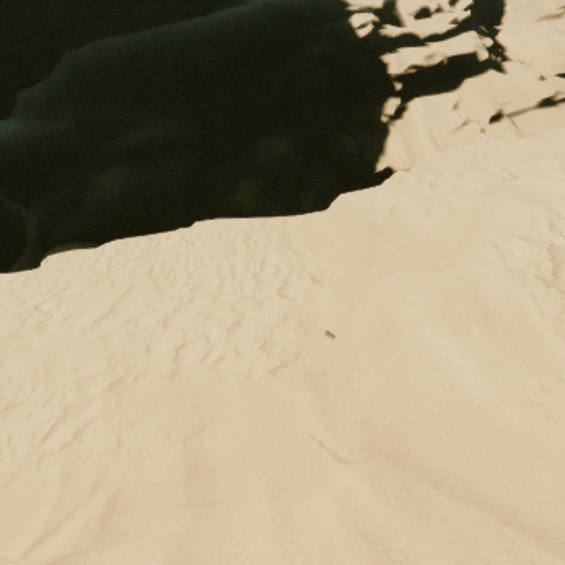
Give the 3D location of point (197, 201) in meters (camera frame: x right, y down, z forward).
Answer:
(-2.89, -2.63, 17.19)

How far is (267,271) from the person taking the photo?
9875 mm

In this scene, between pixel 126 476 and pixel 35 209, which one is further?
pixel 35 209

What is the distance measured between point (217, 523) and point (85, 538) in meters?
1.57

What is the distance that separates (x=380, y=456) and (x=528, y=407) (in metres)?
1.00

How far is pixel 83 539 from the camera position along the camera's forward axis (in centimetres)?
368

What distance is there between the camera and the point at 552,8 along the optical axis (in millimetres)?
21518

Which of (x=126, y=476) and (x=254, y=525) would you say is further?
(x=126, y=476)

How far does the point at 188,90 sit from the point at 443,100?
8.48 meters

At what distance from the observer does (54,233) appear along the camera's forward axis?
51.8ft

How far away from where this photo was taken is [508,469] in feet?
9.86

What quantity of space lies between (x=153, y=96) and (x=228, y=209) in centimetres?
509

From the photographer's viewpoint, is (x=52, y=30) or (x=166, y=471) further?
(x=52, y=30)

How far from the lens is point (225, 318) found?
333 inches

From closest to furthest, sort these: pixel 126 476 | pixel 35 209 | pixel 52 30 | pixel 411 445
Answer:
1. pixel 411 445
2. pixel 126 476
3. pixel 35 209
4. pixel 52 30

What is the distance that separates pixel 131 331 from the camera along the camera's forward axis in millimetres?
8451

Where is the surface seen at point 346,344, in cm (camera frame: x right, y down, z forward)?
(57, 61, 511)

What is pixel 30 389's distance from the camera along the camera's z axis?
6656mm

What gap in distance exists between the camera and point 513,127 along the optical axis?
18.2 metres

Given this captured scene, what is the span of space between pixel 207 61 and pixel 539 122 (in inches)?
431

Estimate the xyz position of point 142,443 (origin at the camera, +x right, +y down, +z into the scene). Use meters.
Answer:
(-1.59, 1.83, 5.58)

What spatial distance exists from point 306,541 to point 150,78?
1845 centimetres

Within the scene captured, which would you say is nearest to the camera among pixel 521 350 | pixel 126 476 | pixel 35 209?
pixel 521 350
